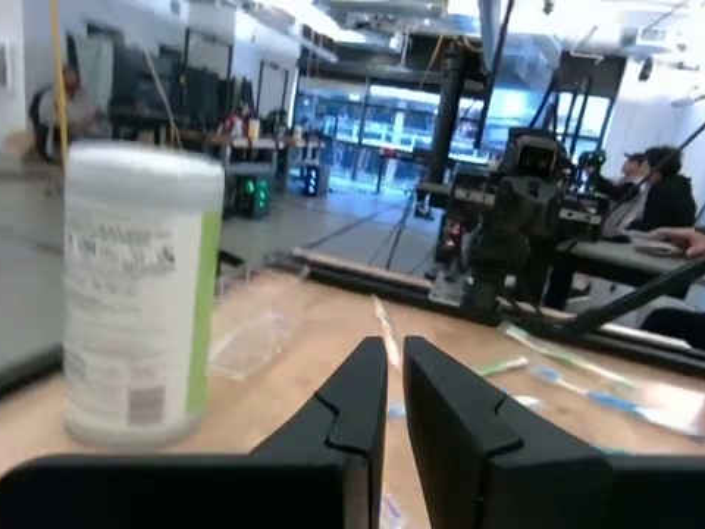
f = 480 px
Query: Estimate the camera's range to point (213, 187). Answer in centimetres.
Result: It's about 33.9 centimetres away.
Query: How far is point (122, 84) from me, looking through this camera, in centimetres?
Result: About 446.8 centimetres from the camera.
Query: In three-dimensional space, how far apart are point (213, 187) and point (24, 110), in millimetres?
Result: I get 5966 millimetres.
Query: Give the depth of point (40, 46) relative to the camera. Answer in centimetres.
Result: About 499.9 centimetres from the camera.
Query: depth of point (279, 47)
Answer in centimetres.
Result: 546.3 centimetres, roughly.
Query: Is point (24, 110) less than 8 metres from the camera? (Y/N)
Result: Y.
